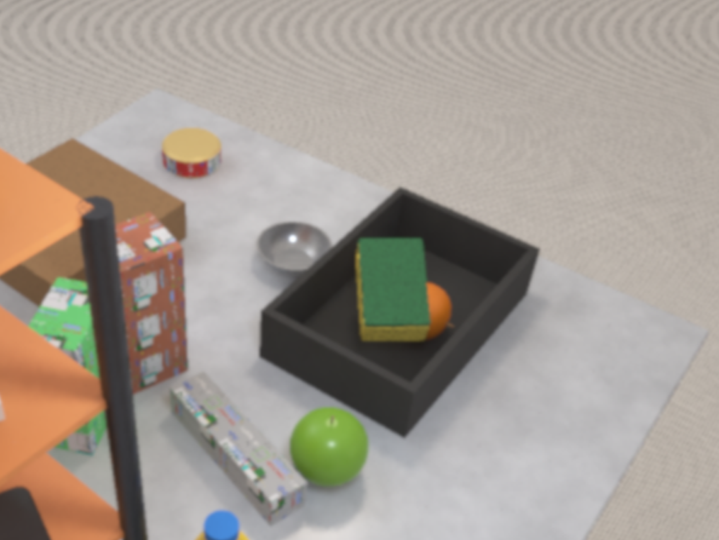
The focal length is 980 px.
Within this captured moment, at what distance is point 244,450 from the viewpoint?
982 millimetres

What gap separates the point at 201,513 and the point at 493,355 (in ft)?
1.343

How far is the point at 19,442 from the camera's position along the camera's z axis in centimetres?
61.5

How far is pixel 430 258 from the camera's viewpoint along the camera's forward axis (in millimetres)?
1302

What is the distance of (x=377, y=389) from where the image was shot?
1.050 metres

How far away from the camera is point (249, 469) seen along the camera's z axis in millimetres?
964

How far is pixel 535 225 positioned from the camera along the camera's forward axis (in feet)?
8.726

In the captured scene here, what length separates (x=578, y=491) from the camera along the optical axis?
40.86 inches

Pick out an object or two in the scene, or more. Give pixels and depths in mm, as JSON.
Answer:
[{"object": "bowl", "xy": [292, 246], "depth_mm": 1290}, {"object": "box", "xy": [239, 448], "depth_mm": 983}]

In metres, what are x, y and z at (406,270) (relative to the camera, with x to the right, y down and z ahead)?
(0.052, 0.001, 1.114)

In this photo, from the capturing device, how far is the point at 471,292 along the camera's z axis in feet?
4.128

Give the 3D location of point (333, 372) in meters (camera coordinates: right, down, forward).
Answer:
(-0.029, 0.113, 1.077)
